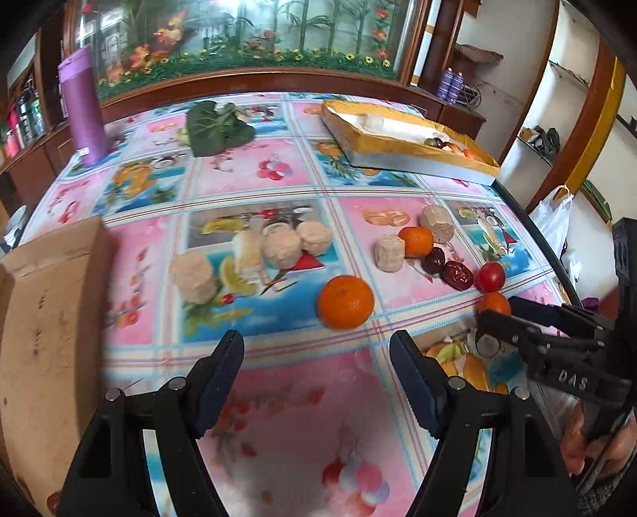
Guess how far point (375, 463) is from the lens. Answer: 0.108 meters
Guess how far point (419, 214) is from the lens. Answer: 0.250 meters
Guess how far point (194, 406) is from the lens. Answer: 0.063 meters
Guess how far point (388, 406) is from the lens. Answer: 0.132 meters
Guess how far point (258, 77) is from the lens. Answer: 0.858 meters
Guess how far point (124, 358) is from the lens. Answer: 0.121 meters
